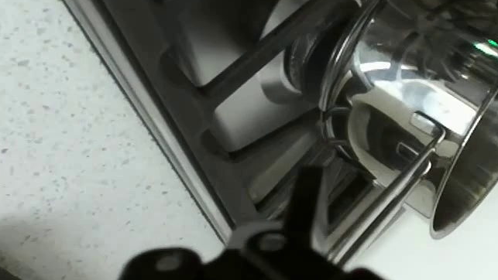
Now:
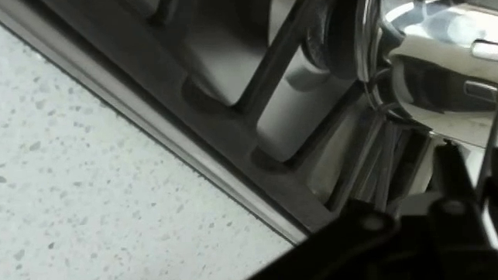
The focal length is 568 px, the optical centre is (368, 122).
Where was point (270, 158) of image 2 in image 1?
[218, 144]
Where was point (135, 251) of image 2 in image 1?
[72, 184]
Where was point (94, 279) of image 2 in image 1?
[29, 194]
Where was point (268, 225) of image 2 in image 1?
[199, 207]
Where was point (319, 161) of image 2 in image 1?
[262, 164]
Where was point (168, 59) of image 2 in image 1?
[157, 30]
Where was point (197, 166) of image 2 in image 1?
[153, 130]
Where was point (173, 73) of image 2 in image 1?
[158, 42]
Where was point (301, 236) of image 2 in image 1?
[227, 229]
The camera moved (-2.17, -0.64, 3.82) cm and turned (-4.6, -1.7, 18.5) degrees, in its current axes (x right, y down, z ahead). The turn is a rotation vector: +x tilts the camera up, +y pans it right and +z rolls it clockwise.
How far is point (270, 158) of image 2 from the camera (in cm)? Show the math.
In image 1: (218, 144)
Lens distortion: small
Corrected for the turn = (218, 144) rotated by (4.6, 1.7, -18.5) degrees = (243, 142)
Shift in x = 243 − 270 = -27 px
Pixels from centre = 243 − 368 = -125 px
Depth = (focal length × move right − pixels from centre × move ahead) / shift = (568 × (-2.17) − (-125) × 3.82) / (-27) = (-1232.56 − (-477.5)) / (-27) = -755.06 / (-27) = 28.0 cm
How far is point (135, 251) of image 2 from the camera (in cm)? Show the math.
In image 1: (72, 184)
Lens distortion: small
Corrected for the turn = (72, 184) rotated by (4.6, 1.7, -18.5) degrees = (123, 224)
Shift in y = 224 − 251 = -27 px
Pixels from centre = 224 − 122 = 102 px
Depth = (focal length × move down − pixels from centre × move ahead) / shift = (568 × (-0.64) − 102 × 3.82) / (-27) = (-363.52 − 389.64) / (-27) = -753.16 / (-27) = 27.9 cm
